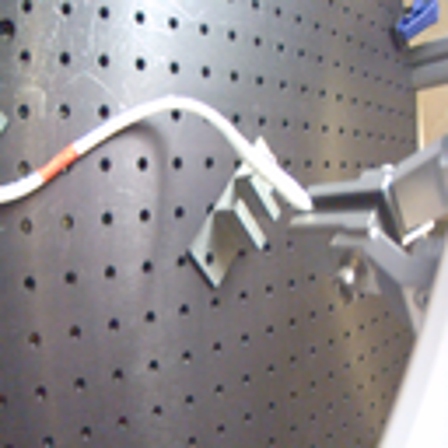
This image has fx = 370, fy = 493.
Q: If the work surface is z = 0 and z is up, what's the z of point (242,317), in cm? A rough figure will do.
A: 0 cm
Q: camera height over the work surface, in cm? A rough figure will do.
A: 22 cm
